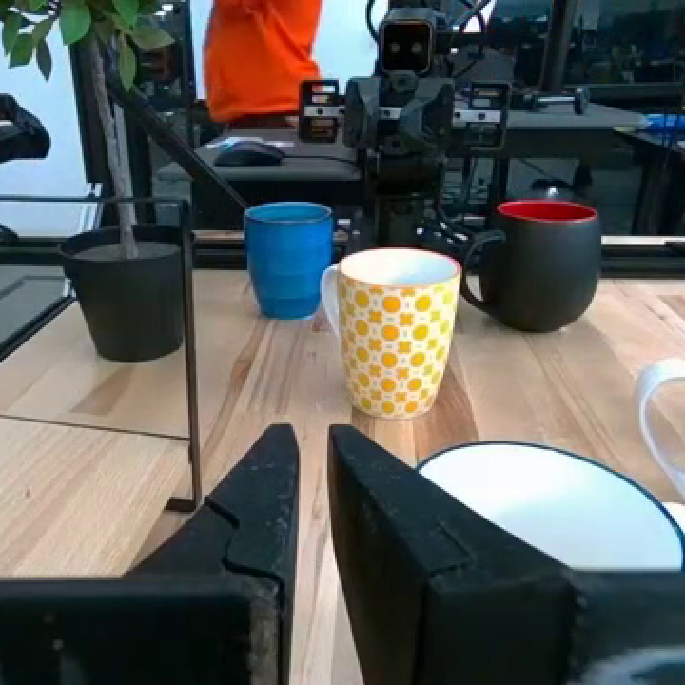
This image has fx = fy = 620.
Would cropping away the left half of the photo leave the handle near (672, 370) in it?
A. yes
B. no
A.
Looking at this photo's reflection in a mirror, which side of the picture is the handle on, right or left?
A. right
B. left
B.
